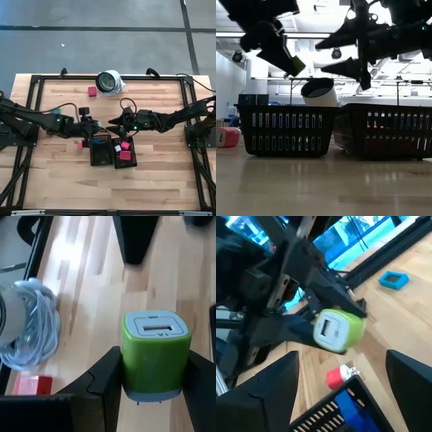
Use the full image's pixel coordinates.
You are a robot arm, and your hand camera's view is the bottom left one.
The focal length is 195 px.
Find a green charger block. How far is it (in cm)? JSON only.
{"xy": [156, 351], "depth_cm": 8.2}
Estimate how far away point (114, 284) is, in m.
0.332
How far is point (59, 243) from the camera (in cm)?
44.8
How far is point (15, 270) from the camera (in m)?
2.307
